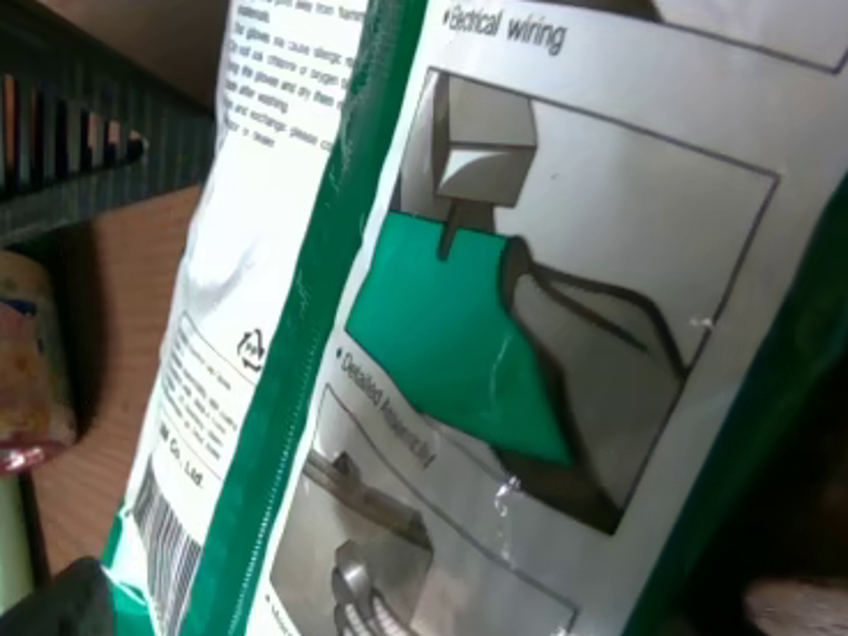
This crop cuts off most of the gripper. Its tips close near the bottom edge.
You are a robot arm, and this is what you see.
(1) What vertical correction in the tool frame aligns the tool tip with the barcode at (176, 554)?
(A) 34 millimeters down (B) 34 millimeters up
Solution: (A) 34 millimeters down
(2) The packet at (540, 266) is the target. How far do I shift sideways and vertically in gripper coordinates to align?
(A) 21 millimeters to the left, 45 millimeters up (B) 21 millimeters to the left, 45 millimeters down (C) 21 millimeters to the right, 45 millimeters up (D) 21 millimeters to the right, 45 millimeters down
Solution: (C) 21 millimeters to the right, 45 millimeters up
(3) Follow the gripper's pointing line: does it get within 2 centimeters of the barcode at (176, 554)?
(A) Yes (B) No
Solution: (B) No
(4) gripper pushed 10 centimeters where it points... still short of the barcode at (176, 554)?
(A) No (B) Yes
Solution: (A) No
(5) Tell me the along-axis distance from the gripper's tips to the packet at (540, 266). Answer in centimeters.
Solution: 0.6 centimeters
